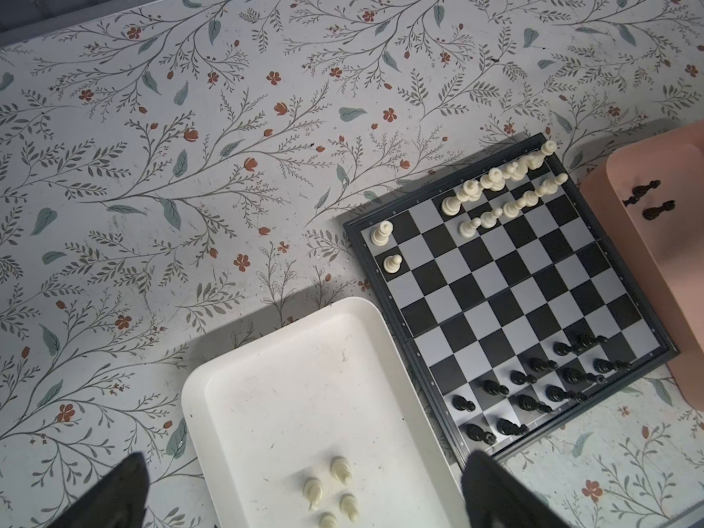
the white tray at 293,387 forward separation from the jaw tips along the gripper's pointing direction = 7 in
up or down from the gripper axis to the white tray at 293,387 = down
